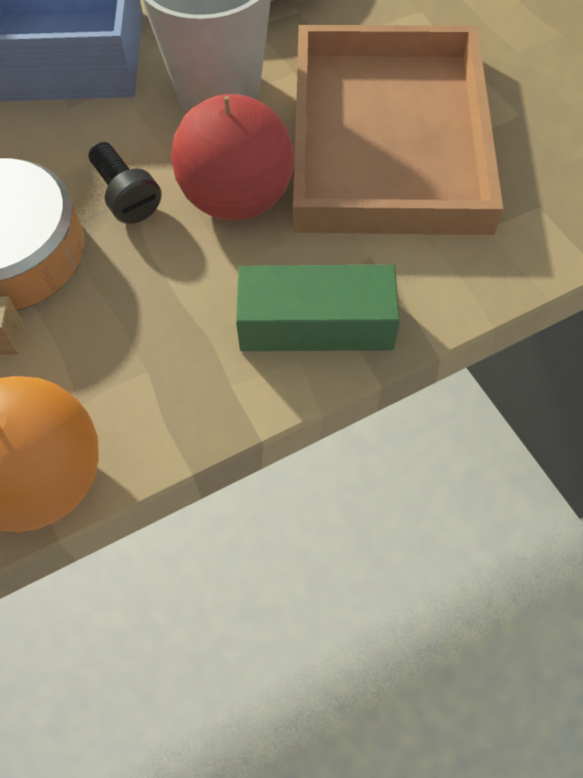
### At what distance from the camera does the point at 42,410 appear? Use millimeters.
315mm

### Between the tray located at 393,132 and the bolt located at 125,185, what's the distance? Use millimeters.
168mm

### Tell me if the bolt located at 125,185 is beyond 940mm from the camera.
No

